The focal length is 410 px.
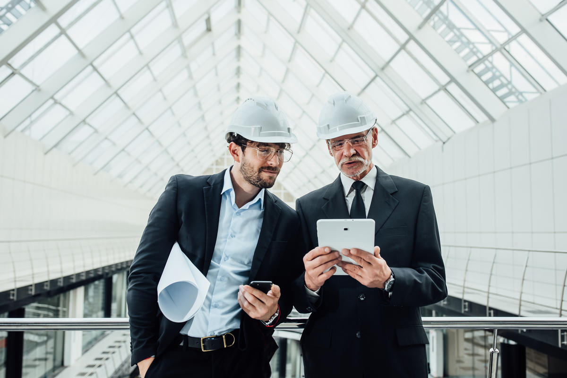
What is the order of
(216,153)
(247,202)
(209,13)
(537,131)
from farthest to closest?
1. (216,153)
2. (209,13)
3. (537,131)
4. (247,202)

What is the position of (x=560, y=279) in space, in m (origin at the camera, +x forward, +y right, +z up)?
(7.98, 5.43, -1.76)

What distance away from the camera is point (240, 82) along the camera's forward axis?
28.5 m

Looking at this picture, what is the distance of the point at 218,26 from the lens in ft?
56.7

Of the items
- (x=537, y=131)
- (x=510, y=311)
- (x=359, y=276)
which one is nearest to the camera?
(x=359, y=276)

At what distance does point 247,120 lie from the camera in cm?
213

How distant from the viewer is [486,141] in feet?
36.8

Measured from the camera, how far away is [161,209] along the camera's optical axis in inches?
78.7

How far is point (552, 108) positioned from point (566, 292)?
3757mm

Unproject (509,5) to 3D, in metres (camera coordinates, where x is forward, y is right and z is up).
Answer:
(7.59, 4.20, 3.41)

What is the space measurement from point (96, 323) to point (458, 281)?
11.4 m

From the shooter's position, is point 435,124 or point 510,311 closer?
point 510,311

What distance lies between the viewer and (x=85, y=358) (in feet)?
50.0

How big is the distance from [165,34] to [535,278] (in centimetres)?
1293

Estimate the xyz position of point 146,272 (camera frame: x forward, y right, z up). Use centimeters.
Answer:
(189, -63, -39)

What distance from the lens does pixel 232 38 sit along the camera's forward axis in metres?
20.5

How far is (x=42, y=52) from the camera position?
1059cm

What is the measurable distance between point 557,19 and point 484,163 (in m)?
4.53

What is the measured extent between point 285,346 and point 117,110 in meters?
14.6

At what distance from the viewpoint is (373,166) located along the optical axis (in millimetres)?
2299

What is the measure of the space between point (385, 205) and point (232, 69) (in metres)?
23.6

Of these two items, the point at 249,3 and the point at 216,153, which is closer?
the point at 249,3

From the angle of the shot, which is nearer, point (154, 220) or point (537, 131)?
point (154, 220)
